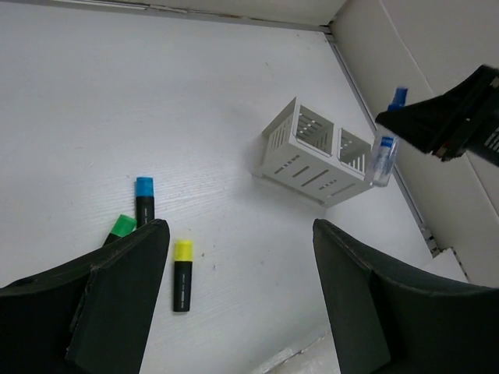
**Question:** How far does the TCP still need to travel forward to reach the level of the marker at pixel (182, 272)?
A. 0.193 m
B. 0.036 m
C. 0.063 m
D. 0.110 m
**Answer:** D. 0.110 m

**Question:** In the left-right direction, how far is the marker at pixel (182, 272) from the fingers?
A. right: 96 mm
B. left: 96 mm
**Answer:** B. left: 96 mm

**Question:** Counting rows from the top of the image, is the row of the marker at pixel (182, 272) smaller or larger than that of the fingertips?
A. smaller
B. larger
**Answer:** B. larger

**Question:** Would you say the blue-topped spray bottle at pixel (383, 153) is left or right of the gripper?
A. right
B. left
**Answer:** A. right

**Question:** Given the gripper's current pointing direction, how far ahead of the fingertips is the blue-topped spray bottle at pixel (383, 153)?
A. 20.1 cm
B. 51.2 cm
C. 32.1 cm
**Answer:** A. 20.1 cm

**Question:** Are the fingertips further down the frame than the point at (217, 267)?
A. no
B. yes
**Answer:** A. no

